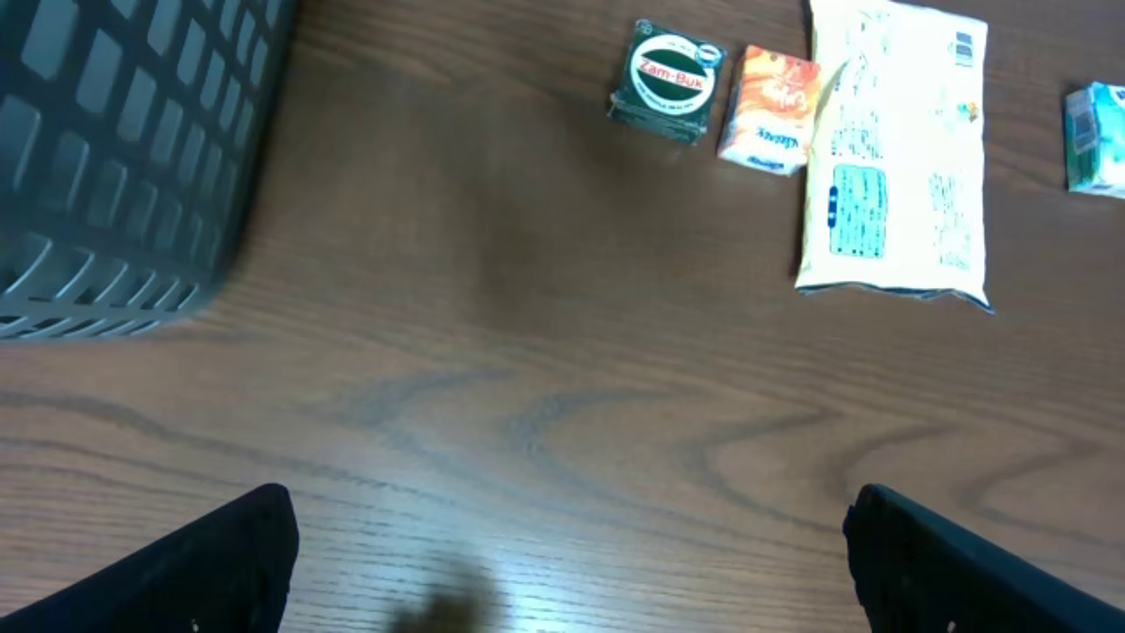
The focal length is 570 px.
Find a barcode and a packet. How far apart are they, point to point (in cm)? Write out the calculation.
Barcode: at (962, 46), depth ≈ 37.7 cm
Packet: at (897, 155), depth ≈ 36.3 cm
Offset in the image plane ≈ 9.3 cm
Depth offset = 37.7 - 36.3 = 1.4 cm
Distance = √(offset in the image plane² + depth offset²) = √(9.3² + 1.4²) = 9.4 cm
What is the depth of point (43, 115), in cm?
16.7
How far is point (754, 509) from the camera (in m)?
0.357
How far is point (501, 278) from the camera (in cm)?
35.8
